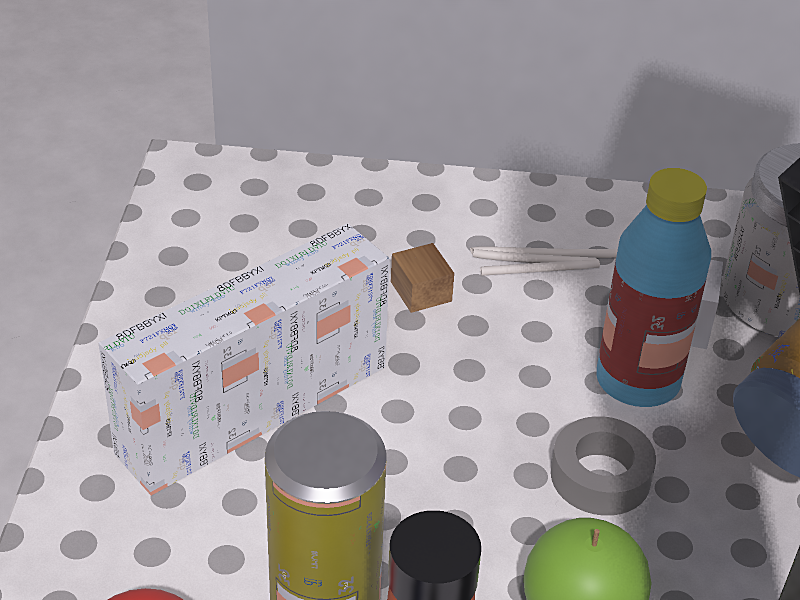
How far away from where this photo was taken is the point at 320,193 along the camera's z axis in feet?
3.23

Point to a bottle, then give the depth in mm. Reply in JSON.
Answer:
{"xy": [656, 293], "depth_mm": 790}

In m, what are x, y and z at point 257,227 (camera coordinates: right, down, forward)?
(-0.093, -0.047, 0.956)

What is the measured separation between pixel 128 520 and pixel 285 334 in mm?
128

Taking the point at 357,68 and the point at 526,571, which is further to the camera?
the point at 357,68

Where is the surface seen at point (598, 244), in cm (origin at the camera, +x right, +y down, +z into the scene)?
(12.9, -3.6, 95.6)

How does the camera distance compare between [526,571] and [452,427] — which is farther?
[452,427]

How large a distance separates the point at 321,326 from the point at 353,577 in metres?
0.18

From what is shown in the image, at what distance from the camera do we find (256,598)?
739 millimetres

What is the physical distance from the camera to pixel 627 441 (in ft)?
2.63

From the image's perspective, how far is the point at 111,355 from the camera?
742 mm

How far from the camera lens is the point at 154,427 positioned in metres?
0.76

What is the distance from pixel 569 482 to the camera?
784 millimetres

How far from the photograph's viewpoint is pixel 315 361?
815 millimetres

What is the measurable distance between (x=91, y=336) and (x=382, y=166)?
246mm

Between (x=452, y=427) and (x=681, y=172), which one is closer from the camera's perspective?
(x=681, y=172)

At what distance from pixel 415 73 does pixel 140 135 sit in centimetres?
92.6

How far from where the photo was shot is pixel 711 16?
3.910 feet
